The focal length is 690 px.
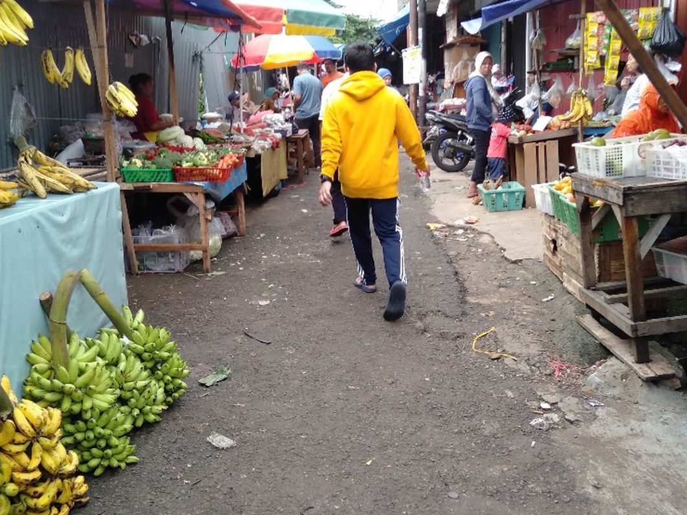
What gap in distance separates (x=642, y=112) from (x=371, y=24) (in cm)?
2685

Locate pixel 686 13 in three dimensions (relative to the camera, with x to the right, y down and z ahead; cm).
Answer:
(390, -278, 774)

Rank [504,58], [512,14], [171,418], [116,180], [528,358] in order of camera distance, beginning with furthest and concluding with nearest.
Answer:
[504,58] → [512,14] → [116,180] → [528,358] → [171,418]

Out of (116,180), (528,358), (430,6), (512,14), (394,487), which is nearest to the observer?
(394,487)

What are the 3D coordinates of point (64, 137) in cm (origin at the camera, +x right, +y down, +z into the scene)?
(-306, -132, 758)

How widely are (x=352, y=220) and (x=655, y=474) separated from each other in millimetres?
3226

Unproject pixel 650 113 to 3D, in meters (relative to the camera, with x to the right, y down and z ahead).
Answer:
(2.85, -1.33, 6.31)

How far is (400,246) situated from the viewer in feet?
18.3

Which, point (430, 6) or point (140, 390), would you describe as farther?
point (430, 6)

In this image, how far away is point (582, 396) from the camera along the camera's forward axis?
4.09 meters

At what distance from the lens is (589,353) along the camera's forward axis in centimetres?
474

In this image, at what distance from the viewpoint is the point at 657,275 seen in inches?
202

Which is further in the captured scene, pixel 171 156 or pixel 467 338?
pixel 171 156

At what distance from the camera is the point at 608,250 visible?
515 centimetres

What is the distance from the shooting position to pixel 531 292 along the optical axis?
6.00m

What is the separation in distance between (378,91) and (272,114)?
8184mm

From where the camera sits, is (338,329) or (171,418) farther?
(338,329)

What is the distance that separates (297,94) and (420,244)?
20.1ft

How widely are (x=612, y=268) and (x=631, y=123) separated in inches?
73.9

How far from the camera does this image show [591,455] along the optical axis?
3.42 meters

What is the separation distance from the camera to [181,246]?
6.88 m

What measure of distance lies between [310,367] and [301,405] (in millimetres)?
568

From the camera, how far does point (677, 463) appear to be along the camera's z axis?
3.30 meters
